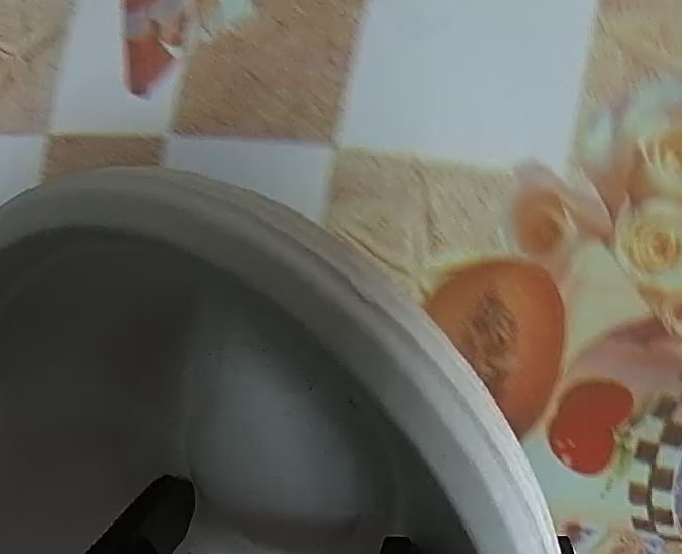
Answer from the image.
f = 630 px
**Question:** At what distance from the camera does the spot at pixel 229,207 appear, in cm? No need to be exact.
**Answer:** 9

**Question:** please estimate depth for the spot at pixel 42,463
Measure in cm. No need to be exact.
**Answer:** 13

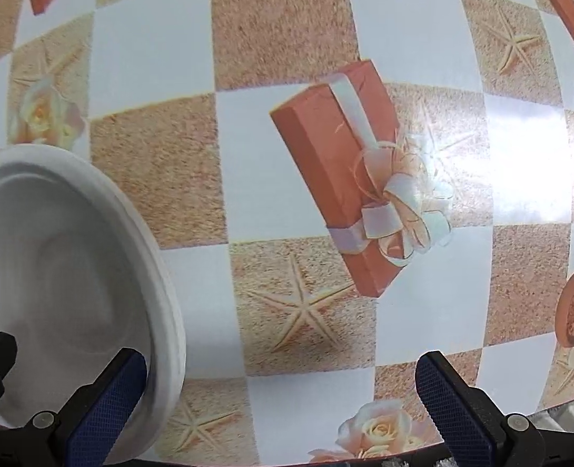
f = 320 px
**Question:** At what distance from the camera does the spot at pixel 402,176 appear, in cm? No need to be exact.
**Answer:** 17

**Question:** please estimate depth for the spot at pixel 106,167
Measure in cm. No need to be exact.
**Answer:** 17

